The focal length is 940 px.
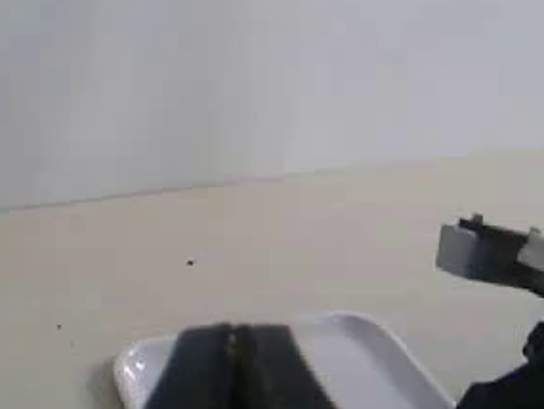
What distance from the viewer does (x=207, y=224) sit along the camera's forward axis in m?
0.765

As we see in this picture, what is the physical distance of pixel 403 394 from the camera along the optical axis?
60.6 centimetres

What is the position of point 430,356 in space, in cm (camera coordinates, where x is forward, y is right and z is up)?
(64.9, 10.6, -10.1)

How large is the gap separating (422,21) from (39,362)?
1.484ft

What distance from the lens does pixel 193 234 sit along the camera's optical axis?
74.6 cm

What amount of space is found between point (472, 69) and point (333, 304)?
31.9 cm

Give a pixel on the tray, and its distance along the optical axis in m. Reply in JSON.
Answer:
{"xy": [376, 377], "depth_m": 0.615}

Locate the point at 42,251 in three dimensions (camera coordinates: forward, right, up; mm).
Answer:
(691, -170, -35)

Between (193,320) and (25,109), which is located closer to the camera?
(193,320)

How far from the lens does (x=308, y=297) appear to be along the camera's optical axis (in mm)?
691

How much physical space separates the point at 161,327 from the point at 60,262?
0.102m

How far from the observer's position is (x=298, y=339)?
0.641m

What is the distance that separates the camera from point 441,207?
2.792 feet

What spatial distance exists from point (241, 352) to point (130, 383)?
1.568 feet

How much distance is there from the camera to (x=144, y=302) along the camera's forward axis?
653 mm

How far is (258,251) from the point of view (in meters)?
0.738

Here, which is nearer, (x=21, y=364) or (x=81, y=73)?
(x=21, y=364)

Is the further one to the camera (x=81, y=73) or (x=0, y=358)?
(x=81, y=73)
